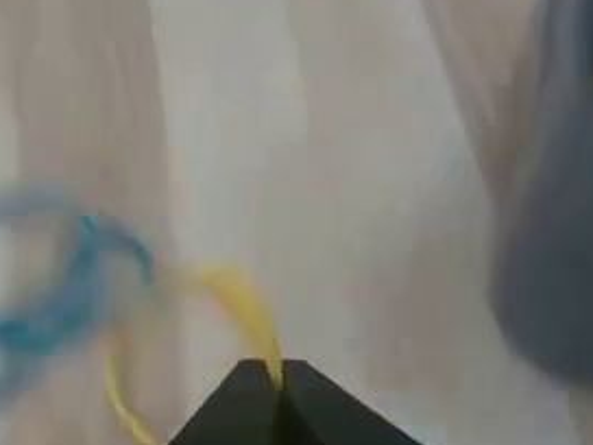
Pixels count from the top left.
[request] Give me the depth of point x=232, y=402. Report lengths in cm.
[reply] Roughly 8.7cm from the viewpoint.
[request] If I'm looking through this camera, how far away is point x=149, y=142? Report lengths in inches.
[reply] About 8.4in.
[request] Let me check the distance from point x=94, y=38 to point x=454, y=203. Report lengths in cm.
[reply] roughly 13.0cm
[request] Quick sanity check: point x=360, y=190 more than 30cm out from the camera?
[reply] Nope
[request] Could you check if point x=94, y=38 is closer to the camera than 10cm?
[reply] Nope
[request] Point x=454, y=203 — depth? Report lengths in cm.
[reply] It's about 20.4cm away.
